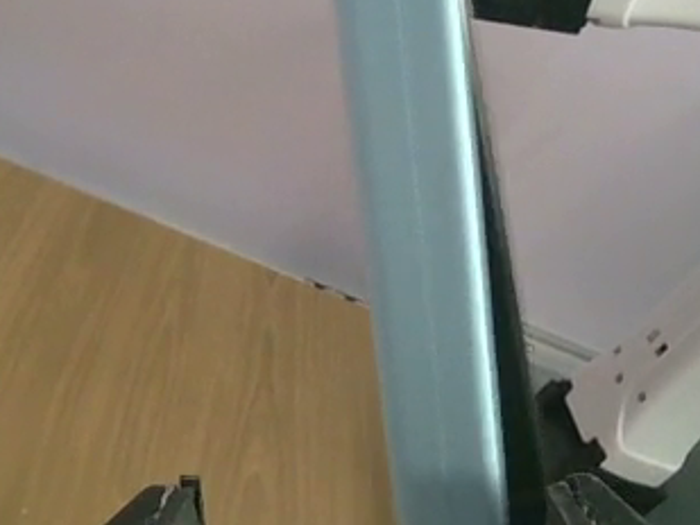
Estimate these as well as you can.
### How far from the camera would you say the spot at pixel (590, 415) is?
About 49.3 cm

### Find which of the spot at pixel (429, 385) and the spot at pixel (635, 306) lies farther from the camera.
The spot at pixel (635, 306)

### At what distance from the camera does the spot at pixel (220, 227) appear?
About 75.1 cm

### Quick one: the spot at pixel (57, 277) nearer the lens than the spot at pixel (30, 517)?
Nope

